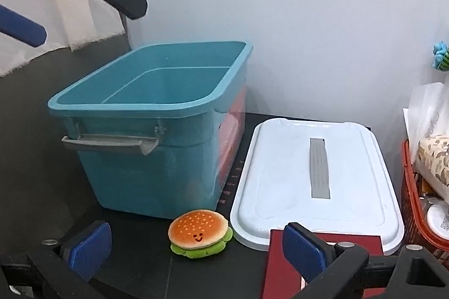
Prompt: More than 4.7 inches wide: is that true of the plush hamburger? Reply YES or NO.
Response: NO

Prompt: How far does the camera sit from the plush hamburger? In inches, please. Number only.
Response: 12.0

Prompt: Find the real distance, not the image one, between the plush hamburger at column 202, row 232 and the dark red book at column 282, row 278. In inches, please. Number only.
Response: 3.8

